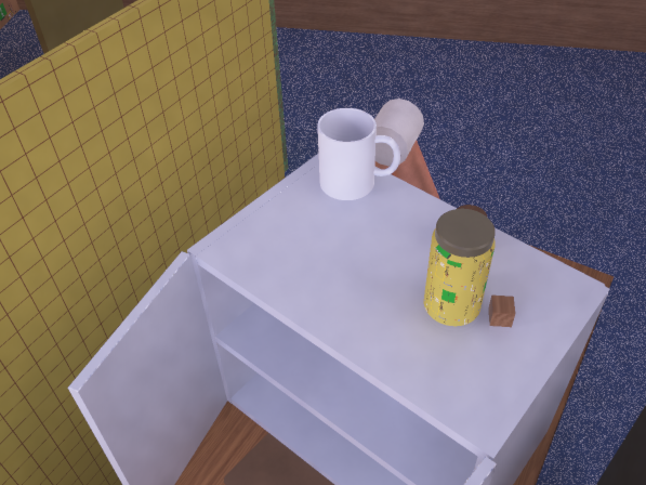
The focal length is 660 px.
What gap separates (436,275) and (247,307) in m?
0.404

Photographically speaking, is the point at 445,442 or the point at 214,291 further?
the point at 214,291

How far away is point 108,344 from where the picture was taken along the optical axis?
804 mm

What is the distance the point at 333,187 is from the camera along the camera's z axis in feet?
3.144

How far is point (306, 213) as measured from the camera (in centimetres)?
95.1

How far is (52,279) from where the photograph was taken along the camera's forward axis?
3.774 ft

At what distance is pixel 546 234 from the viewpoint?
2748 mm

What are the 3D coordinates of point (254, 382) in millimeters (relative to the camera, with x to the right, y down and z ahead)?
(-119, 247, 1181)

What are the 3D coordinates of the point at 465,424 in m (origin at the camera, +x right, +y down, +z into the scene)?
(0.156, 0.199, 0.713)

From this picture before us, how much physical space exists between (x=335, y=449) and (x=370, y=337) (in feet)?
1.205

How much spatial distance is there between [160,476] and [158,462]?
3.5 centimetres

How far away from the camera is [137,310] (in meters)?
0.839

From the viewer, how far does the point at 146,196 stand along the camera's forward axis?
1282mm

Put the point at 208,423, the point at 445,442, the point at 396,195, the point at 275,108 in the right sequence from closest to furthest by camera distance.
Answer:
the point at 445,442 → the point at 396,195 → the point at 208,423 → the point at 275,108

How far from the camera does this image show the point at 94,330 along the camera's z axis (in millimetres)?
1296

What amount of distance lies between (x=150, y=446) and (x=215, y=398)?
178 millimetres

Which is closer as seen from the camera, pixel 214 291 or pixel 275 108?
pixel 214 291
